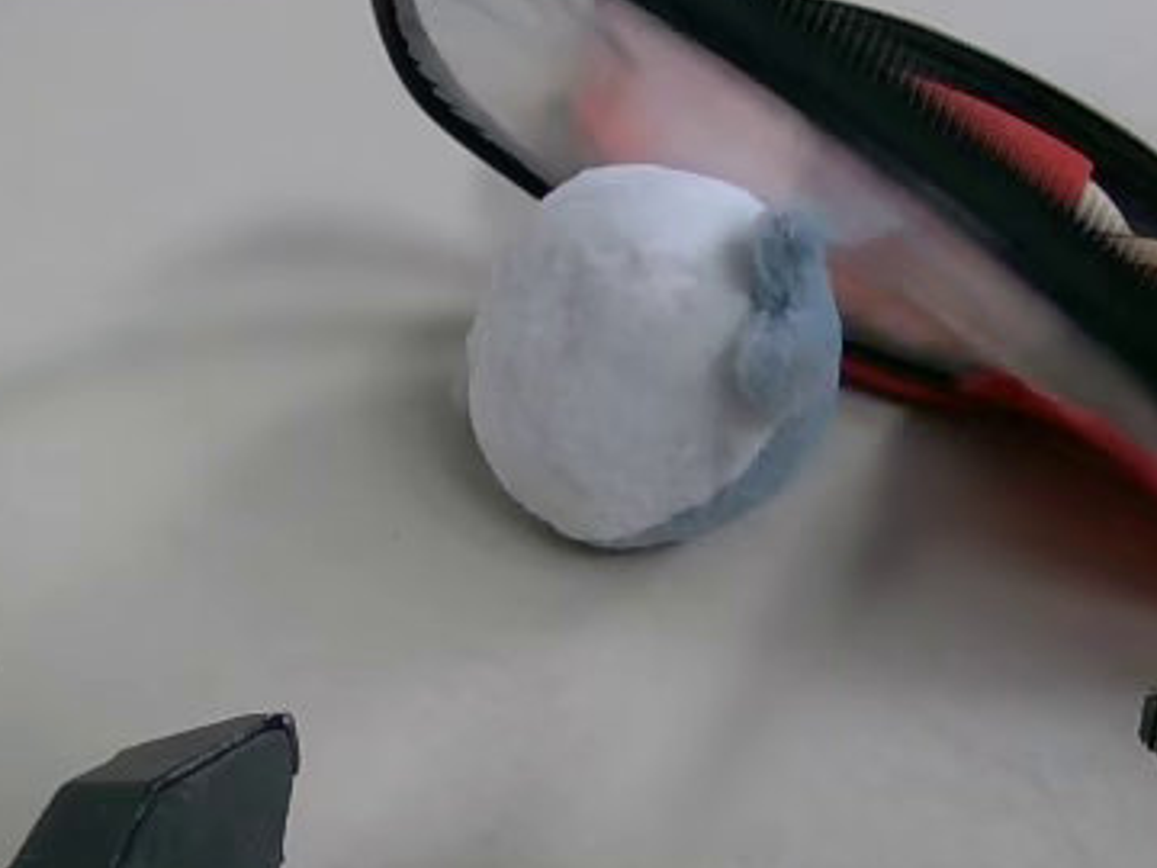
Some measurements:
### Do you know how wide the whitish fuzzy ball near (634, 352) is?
0.062m.

